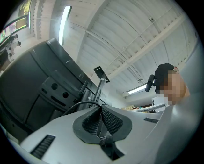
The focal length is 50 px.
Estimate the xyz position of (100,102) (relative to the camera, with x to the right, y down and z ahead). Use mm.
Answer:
(-7, 267, 561)

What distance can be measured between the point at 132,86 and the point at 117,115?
2.699m

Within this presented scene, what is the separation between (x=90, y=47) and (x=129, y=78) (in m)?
1.975

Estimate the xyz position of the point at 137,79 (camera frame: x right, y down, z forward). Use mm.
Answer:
(1540, -56, 1797)

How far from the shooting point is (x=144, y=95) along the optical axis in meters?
2.122

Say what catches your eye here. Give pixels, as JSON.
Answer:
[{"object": "cable", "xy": [81, 102]}]

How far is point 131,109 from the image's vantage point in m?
1.758

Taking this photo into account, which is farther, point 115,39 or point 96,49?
point 96,49

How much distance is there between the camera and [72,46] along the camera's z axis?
1386 mm

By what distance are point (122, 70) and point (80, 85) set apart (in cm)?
152.1

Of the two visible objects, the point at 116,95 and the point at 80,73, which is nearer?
the point at 80,73

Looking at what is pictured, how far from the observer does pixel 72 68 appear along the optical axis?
0.365 meters

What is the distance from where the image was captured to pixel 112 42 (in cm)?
116.0

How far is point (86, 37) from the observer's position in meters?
1.152

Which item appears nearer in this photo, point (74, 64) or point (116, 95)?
point (74, 64)

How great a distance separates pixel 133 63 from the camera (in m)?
1.399

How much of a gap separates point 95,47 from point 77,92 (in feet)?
5.253

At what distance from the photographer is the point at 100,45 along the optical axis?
129.0 centimetres
